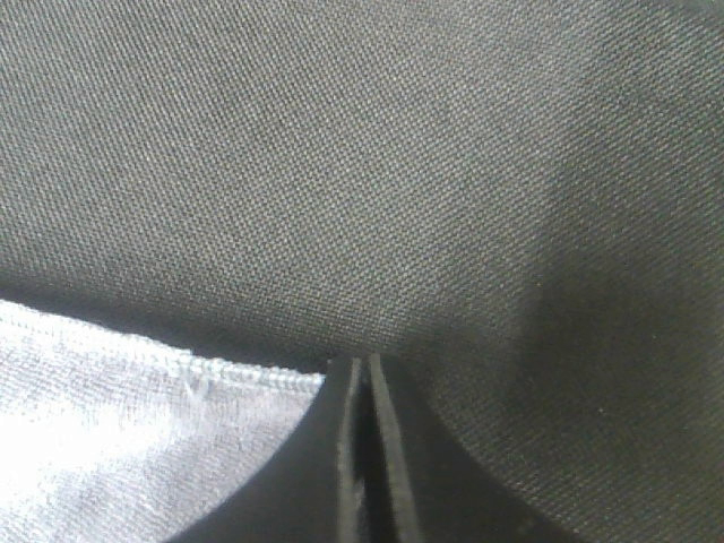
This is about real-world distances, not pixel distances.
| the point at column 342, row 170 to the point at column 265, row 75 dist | 3.4cm |
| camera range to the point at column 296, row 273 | 14.7cm |
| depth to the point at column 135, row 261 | 14.9cm |
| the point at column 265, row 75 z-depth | 15.5cm |
